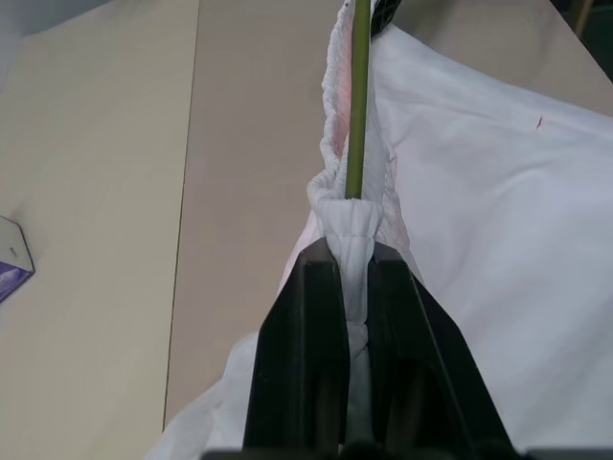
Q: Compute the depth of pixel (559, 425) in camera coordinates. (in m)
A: 0.192 meters
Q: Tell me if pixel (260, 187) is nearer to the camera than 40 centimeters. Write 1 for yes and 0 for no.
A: 1
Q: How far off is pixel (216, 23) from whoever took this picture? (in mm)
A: 488 millimeters
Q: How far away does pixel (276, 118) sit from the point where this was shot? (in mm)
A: 372 millimeters
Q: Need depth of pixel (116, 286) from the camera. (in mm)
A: 341 millimeters
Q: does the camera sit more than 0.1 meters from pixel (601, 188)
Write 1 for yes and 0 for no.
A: 1
